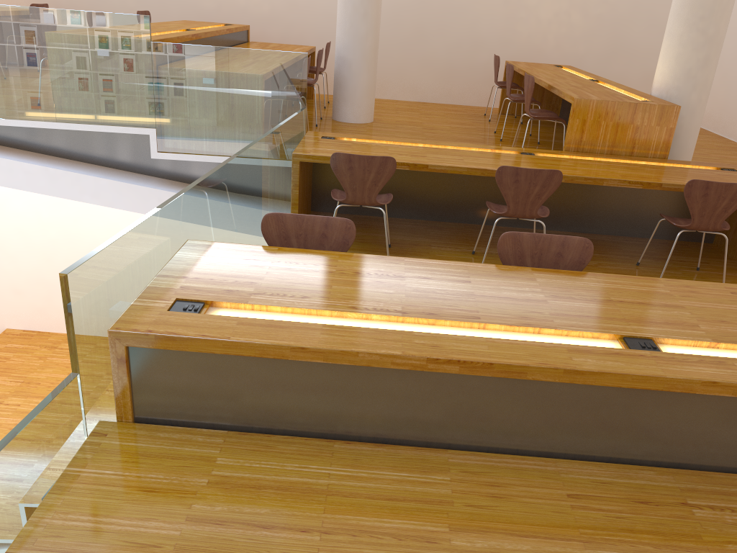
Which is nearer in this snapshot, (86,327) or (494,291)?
(86,327)

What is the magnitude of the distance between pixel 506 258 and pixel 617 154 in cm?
257

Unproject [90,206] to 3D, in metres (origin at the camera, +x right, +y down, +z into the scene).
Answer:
(-3.88, -0.98, 8.91)

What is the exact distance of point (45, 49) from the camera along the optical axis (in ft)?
14.5

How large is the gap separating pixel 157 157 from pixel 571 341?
3687mm

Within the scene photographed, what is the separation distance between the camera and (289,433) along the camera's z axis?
1.95 m

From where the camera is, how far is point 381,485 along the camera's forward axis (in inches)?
69.4

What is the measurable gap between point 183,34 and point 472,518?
467 cm

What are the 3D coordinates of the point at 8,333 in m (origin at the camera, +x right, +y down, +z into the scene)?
(-5.41, 0.86, 9.60)

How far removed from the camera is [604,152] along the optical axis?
15.4 feet

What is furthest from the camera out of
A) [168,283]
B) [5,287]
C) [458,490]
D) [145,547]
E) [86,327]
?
[5,287]

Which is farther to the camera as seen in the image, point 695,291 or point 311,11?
point 311,11

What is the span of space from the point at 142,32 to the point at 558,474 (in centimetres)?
401

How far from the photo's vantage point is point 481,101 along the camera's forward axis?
8.13 metres

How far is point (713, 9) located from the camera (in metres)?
4.67

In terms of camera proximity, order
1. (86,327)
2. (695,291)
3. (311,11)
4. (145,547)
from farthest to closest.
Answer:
(311,11) → (695,291) → (86,327) → (145,547)

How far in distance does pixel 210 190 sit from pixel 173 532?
1622 millimetres

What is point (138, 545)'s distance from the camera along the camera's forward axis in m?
1.52

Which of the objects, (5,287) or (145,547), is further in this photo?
(5,287)

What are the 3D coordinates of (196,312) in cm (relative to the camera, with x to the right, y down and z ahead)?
(-53, 11, 197)

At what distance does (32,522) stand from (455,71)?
24.4ft

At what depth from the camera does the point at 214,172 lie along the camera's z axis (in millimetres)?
2845

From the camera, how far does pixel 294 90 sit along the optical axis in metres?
4.59
